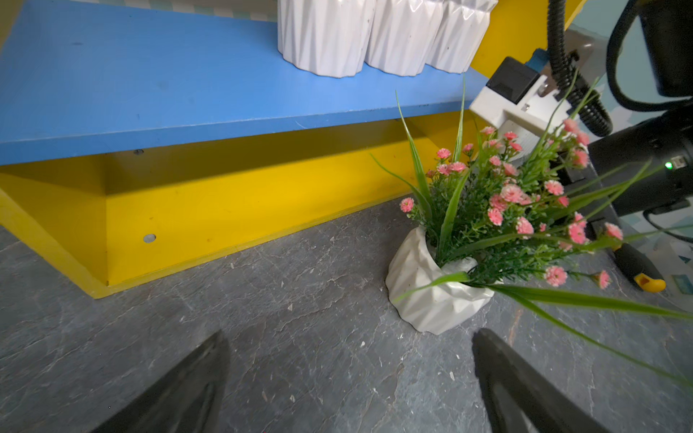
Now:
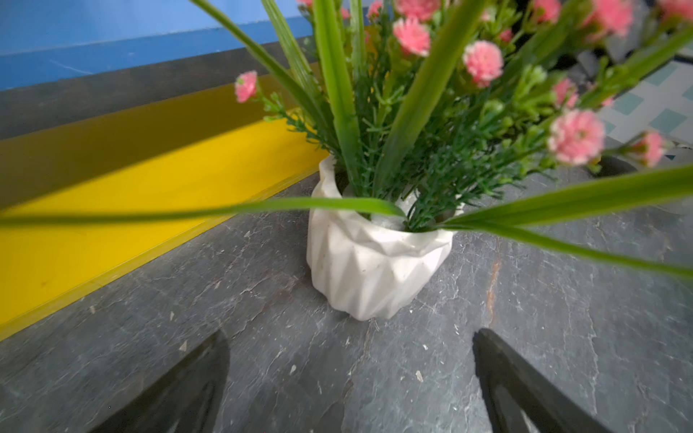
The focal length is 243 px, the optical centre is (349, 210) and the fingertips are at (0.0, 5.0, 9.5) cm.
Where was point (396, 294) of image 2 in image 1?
[450, 320]
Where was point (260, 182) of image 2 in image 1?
[344, 204]
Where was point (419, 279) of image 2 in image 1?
[467, 314]
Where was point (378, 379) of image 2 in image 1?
[422, 369]
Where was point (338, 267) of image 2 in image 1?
[417, 294]
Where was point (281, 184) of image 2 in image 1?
[357, 207]
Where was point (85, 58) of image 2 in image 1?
[308, 121]
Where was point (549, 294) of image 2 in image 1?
[559, 345]
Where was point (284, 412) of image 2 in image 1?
[356, 371]
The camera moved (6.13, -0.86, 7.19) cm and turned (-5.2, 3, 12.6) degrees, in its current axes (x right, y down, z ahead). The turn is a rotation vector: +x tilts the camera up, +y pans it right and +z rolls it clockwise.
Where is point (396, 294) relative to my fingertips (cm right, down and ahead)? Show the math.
Match in image 1: (450, 320)
Lens distortion: small
Corrected for the turn = (450, 320) rotated by (5.2, -3, -12.6) degrees = (451, 271)
Shift in x = 451 - 396 = 55 px
Pixels from centre = 451 - 349 = 102 px
Depth = (focal length · move right - pixels from centre · move ahead) / shift = (243 · 6.13 - 102 · 7.19) / 55 = (1489.59 - 733.38) / 55 = 756.21 / 55 = 13.7 cm
Right of the camera ≈ 2.7 cm
Down from the camera ≈ 4.5 cm
Offset = (right, down, depth) - fingertips = (2.7, 4.5, 13.7) - (0.0, 5.0, 9.5) = (2.7, -0.5, 4.2) cm
Is that point where the fingertips would close? no
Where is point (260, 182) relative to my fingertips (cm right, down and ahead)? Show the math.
Match in image 1: (344, 204)
Lens distortion: small
Corrected for the turn = (344, 204) rotated by (5.2, -3, -12.6) degrees = (328, 185)
Shift in x = 328 - 260 = 68 px
Pixels from centre = 328 - 349 = -21 px
Depth = (focal length · move right - pixels from centre · move ahead) / shift = (243 · 6.13 - (-21) · 7.19) / 68 = (1489.59 - (-150.99)) / 68 = 1640.58 / 68 = 24.1 cm
Right of the camera ≈ -8.9 cm
Down from the camera ≈ -2.5 cm
Offset = (right, down, depth) - fingertips = (-8.9, -2.5, 24.1) - (0.0, 5.0, 9.5) = (-8.9, -7.5, 14.6) cm
Is that point where the fingertips would close? no
